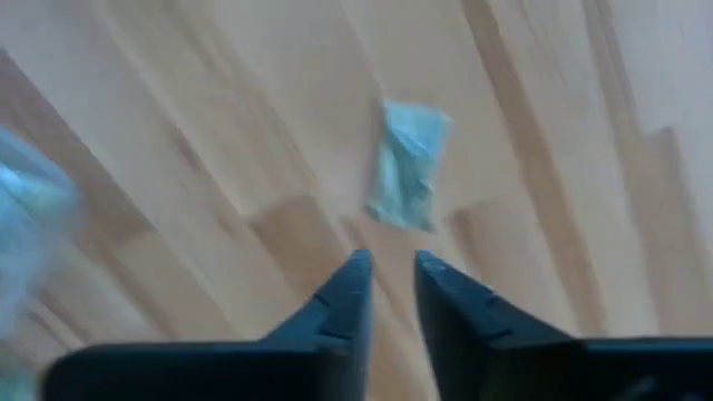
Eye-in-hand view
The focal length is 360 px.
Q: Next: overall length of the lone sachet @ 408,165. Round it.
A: 6 cm.
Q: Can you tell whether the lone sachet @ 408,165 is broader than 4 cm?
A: No.
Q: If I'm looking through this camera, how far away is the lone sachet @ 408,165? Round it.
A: 17 cm.
